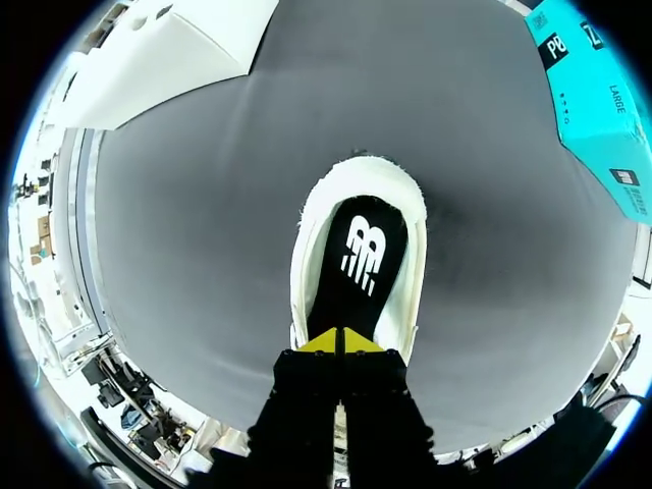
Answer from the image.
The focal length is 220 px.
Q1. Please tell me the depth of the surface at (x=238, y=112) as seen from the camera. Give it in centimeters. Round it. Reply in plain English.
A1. The distance from the camera to the surface at (x=238, y=112) is 18 centimeters.

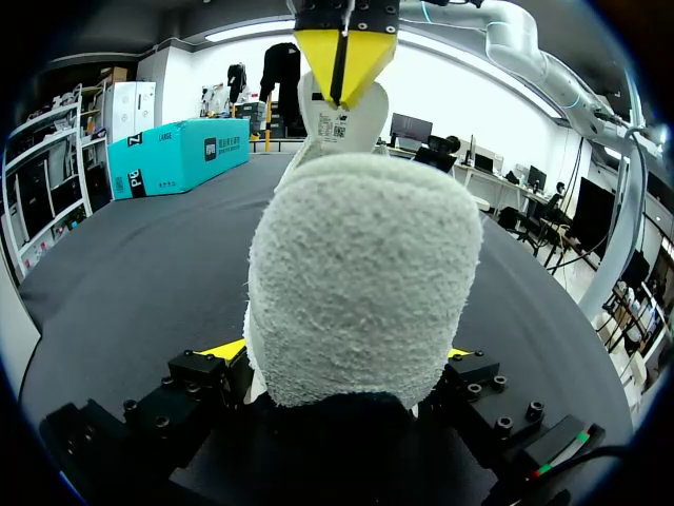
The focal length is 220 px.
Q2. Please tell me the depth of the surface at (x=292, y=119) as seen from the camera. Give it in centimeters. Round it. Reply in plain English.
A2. The distance from the camera to the surface at (x=292, y=119) is 202 centimeters.

